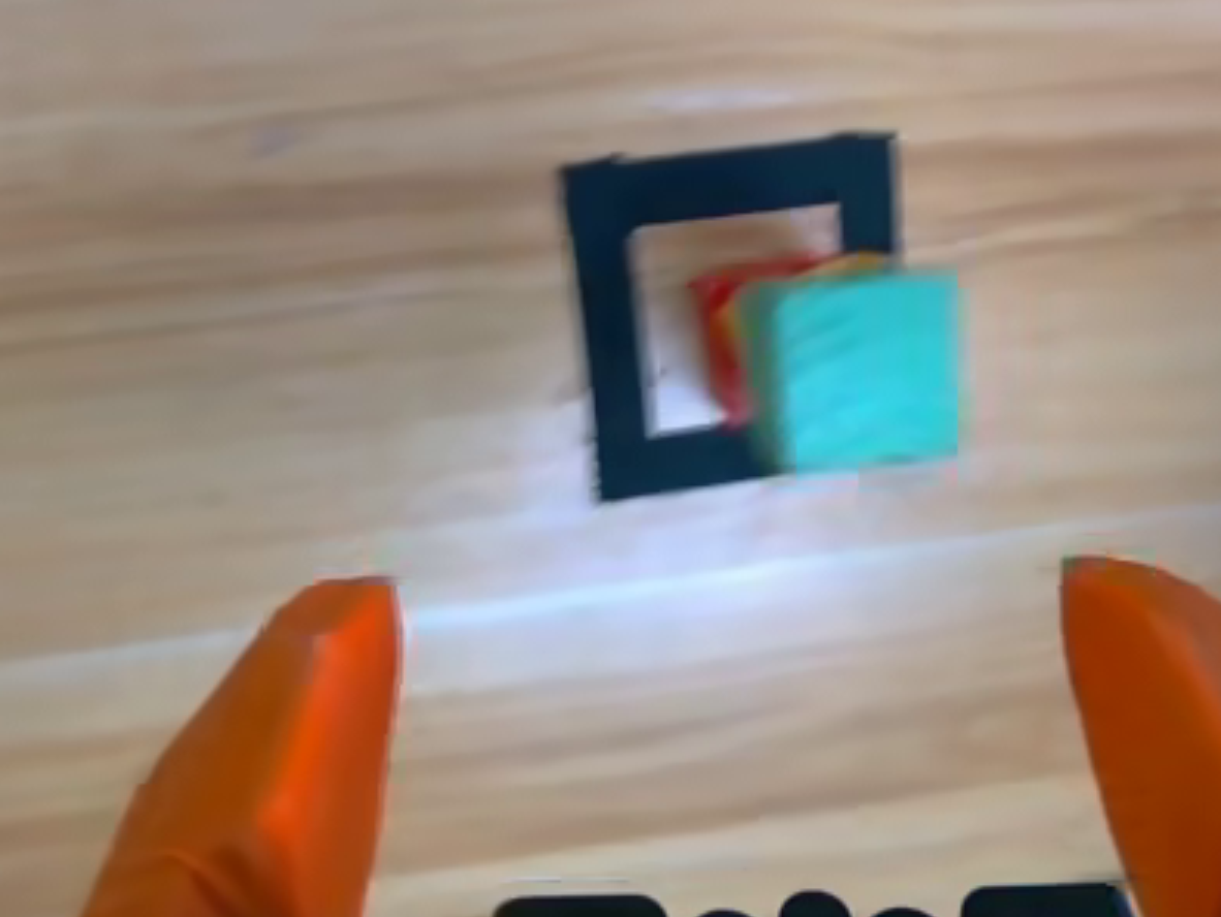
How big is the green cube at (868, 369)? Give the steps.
True size ≈ 5.3 cm
Opposite edges: (749, 381), (959, 361)
Size in the image = √((959 - 749)² + (381 - 361)²) = 211 px
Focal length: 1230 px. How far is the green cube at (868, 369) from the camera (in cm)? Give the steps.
Distance = focal length × true size / size in the image = 1230 × 5.3 / 211 = 30.9 cm
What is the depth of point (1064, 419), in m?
0.394
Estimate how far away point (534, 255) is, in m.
0.362
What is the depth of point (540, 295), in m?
0.366
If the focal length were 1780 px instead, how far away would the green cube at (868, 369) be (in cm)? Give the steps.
Distance = focal length × true size / size in the image = 1780 × 5.3 / 211 = 44.7 cm
